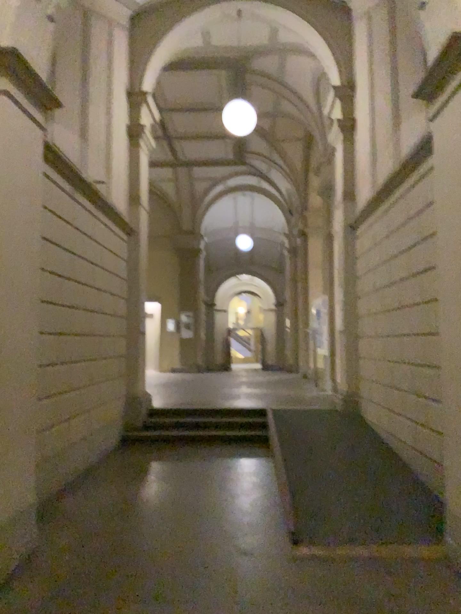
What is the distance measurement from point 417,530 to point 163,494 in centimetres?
213

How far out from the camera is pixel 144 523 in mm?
3855

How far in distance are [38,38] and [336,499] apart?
4.06 m

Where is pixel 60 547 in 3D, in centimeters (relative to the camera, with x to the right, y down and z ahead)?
(-113, 164, 341)

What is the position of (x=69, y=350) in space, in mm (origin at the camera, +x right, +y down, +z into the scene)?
(-1504, 470, 4824)

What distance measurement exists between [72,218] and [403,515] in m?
3.86

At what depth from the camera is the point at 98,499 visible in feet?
14.5

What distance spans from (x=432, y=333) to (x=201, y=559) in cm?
268

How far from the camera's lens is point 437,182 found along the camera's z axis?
11.1 feet

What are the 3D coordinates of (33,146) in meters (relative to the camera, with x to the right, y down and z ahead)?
(-1.26, -0.99, 3.30)

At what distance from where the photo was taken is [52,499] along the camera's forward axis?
14.3 ft

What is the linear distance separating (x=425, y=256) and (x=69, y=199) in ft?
10.9

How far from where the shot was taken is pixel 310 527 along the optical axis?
3703mm

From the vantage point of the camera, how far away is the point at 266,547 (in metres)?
3.43

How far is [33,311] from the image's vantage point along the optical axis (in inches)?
129

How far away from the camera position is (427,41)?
349 centimetres

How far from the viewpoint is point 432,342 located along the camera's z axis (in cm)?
446
